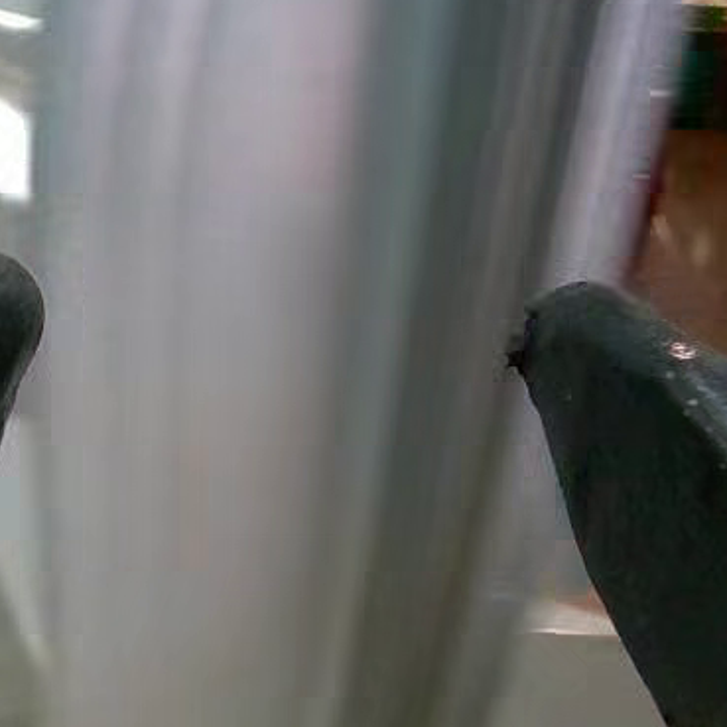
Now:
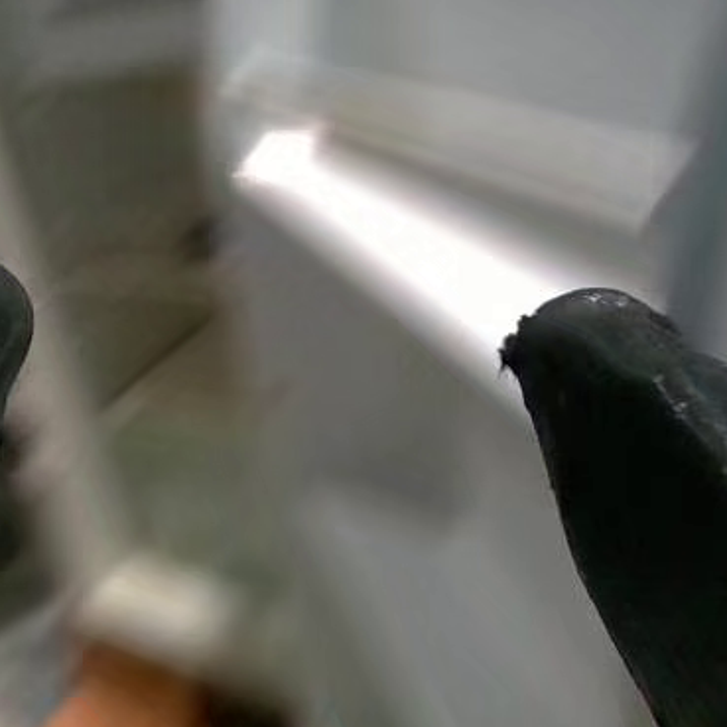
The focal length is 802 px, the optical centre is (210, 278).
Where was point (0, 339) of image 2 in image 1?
on the gripper
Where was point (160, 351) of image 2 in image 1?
out of view
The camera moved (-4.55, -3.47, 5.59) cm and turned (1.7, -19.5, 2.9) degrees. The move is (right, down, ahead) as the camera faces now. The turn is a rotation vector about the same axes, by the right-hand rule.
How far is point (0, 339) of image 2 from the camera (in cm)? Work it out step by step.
In image 1: it moves with the camera, so can't triangulate
Estimated depth ~ 9.0 cm
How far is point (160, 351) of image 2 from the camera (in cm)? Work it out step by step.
In image 1: out of view, so can't triangulate
Estimated depth ~ 87.0 cm
